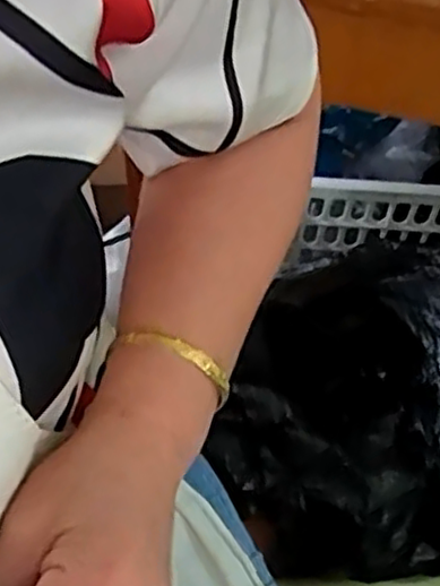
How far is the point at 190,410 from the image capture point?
336mm

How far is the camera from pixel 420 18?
1.987 feet

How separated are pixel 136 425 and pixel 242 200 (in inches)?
4.58

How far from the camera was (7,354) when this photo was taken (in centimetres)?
24.2

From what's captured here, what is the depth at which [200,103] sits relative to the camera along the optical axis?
34.2 cm

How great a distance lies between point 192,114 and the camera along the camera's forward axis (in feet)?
1.140

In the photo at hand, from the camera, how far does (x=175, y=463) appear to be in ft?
1.060

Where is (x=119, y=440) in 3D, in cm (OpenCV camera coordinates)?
(-4.3, 6.3, 31.8)

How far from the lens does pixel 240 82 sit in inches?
13.20

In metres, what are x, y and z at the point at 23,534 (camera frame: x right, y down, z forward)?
(-0.077, 0.094, 0.287)

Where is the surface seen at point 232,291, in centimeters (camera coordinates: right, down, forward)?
(0.6, 0.1, 35.9)

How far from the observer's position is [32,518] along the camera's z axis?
28.7 cm

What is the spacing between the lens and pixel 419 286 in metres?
0.775
